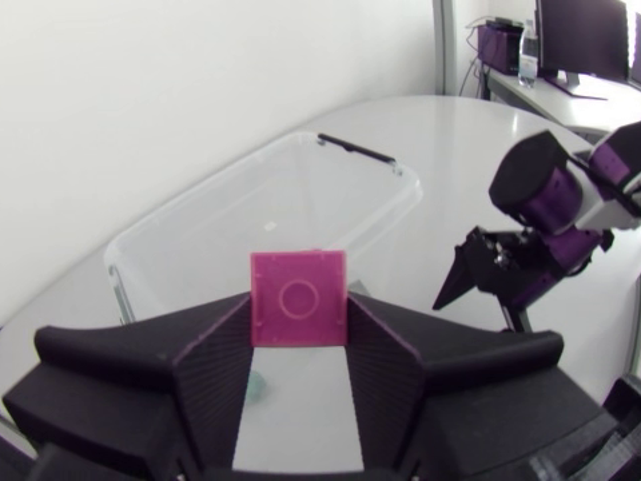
* **closest to lens, pixel <217, 26> or pixel <546, 291>:** pixel <546, 291>
* **measured depth of pixel <266, 177>:** 357 mm
* **depth offset pixel <281, 394> relative to pixel <370, 241>:** 75 mm
* **sensor-to-pixel <271, 72> distance:** 663 mm
* **distance between pixel <370, 241> and pixel <266, 177>:** 178 mm
